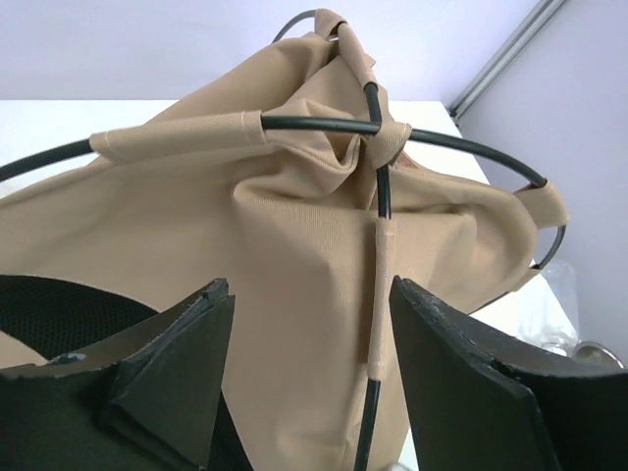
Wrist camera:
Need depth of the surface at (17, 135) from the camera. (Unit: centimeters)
Approx. 50.0 centimeters
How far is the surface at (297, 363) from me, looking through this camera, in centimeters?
Approx. 22.4 centimeters
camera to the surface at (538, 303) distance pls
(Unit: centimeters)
Approx. 66.5 centimeters
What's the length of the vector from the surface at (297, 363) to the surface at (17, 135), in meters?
Approx. 0.516 meters
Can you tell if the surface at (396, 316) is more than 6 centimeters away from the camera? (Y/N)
Y
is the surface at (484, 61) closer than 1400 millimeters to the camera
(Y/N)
Y
